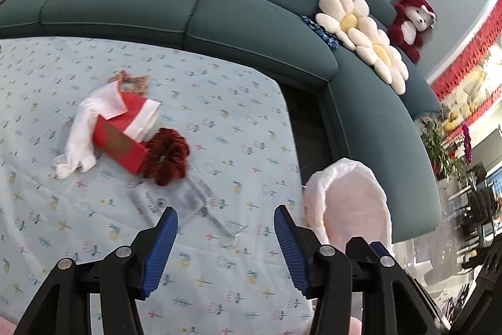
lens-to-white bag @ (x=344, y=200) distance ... 48.5 centimetres.
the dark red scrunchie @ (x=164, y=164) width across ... 5.5 centimetres.
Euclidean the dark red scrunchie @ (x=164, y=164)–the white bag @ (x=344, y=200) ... 45.4 centimetres.
